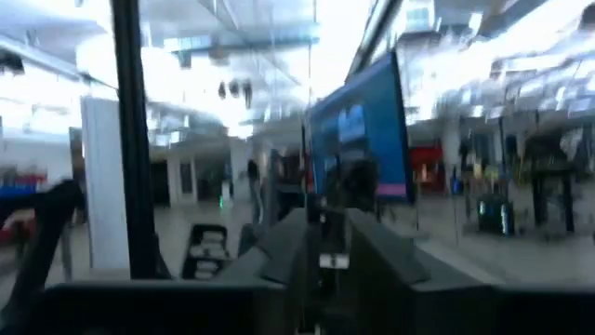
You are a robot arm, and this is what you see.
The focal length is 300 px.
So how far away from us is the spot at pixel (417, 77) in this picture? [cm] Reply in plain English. Approximately 400 cm.
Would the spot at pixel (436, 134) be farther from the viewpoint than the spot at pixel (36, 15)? yes
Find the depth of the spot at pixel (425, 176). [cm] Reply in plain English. I'd say 462 cm.
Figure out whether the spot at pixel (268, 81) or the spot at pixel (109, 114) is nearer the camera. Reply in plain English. Closer: the spot at pixel (109, 114)
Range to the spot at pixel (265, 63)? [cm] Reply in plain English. 416 cm or so.
